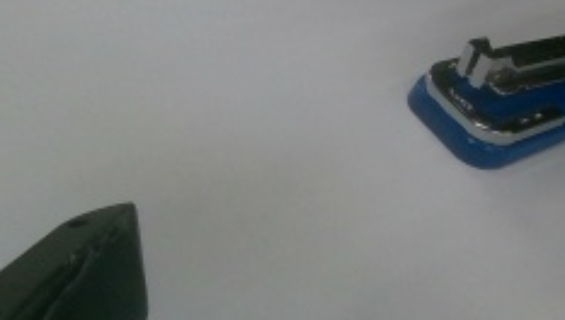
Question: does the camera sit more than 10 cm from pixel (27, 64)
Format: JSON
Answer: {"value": true}

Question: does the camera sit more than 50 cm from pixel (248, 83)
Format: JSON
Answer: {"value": false}

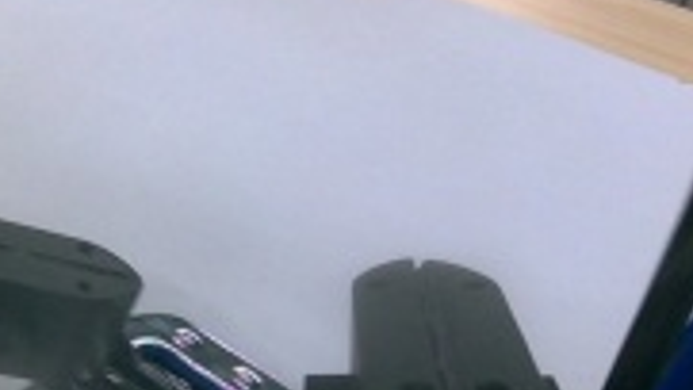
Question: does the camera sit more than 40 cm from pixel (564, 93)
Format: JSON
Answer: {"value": false}

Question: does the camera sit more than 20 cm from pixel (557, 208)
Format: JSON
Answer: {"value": true}

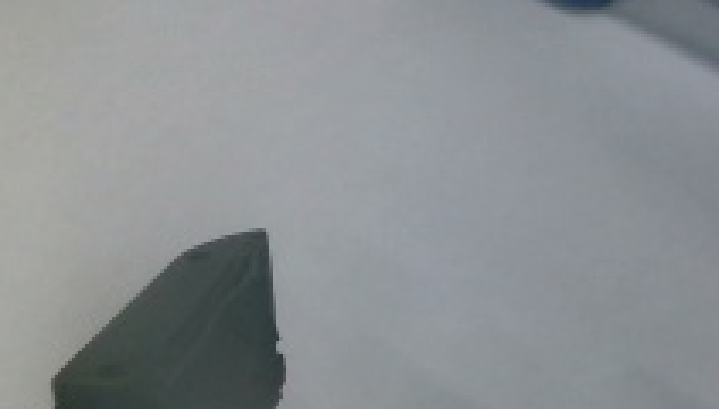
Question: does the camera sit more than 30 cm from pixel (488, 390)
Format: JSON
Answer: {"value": false}

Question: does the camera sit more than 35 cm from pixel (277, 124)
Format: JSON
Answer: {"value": false}

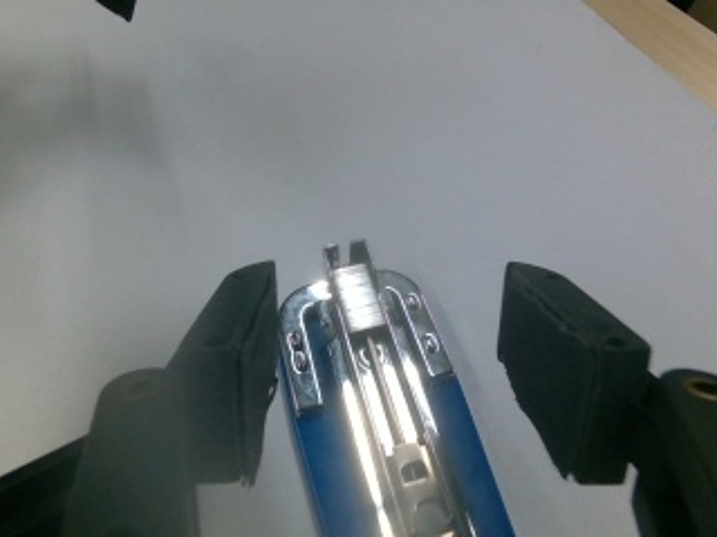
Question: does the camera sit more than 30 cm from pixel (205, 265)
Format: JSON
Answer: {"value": false}

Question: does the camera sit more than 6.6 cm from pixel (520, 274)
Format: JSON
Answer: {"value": true}

